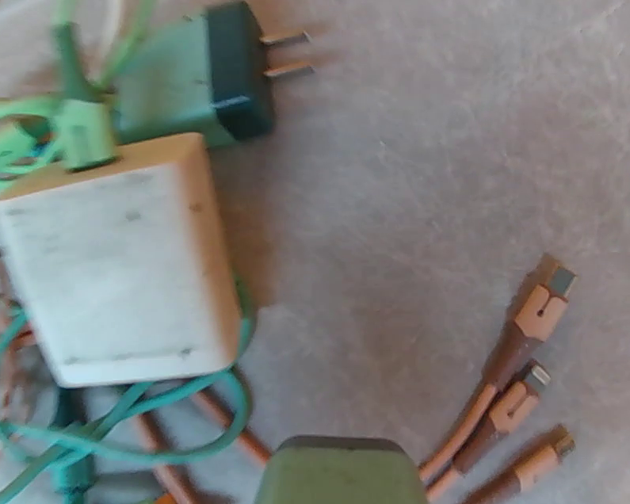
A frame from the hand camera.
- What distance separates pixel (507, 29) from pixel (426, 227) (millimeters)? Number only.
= 77
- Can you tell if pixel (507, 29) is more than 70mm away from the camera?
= yes
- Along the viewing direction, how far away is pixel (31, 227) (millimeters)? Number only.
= 111
